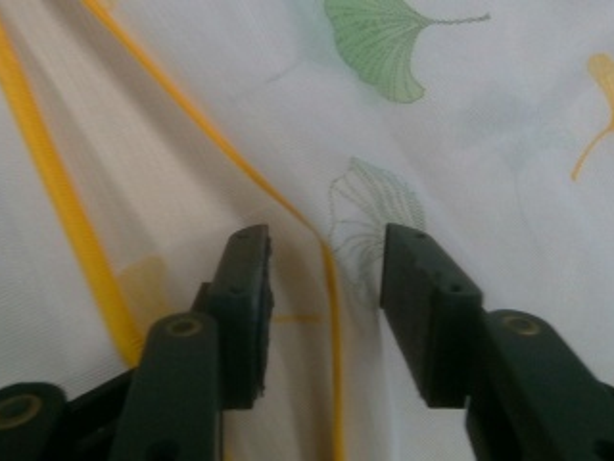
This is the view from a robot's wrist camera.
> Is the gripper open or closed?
It is open.
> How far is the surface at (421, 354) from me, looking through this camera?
About 78 millimeters.
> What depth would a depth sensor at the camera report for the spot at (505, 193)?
About 156 millimeters.
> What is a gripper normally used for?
It is normally used for grasping and holding objects.
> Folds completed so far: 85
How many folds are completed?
85 folds
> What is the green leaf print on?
The green leaf print is on the white fabric.
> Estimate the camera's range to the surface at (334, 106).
About 138 millimeters.
